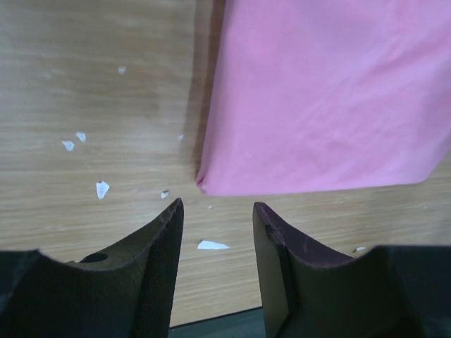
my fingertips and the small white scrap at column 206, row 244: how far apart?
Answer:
14.0 centimetres
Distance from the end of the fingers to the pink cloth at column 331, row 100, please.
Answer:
12.5 centimetres
